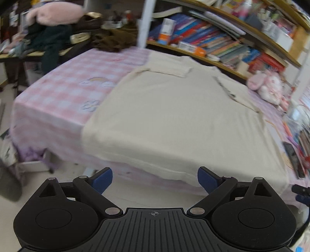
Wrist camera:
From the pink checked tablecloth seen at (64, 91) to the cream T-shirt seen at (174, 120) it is 0.28 m.
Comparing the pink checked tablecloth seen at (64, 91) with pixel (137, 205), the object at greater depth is pixel (137, 205).
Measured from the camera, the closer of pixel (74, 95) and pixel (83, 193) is pixel (83, 193).
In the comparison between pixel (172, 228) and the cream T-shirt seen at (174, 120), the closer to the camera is pixel (172, 228).
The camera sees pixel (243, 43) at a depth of 0.60 m.
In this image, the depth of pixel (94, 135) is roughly 0.24 m.
